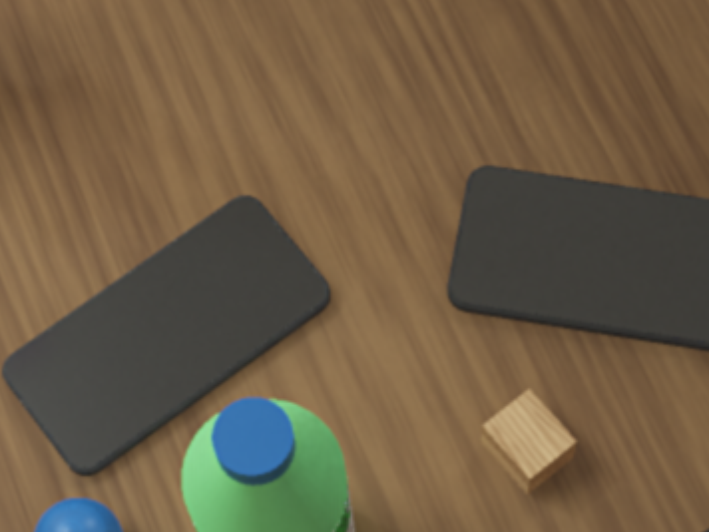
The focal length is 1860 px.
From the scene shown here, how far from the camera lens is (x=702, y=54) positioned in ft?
3.013

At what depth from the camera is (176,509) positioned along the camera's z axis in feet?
2.738

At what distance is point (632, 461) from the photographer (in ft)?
2.742

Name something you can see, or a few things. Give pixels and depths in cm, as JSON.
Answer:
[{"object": "phone", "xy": [166, 335], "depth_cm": 86.0}]

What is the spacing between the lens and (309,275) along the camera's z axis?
86.9 centimetres

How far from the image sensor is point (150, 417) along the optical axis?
84.4cm
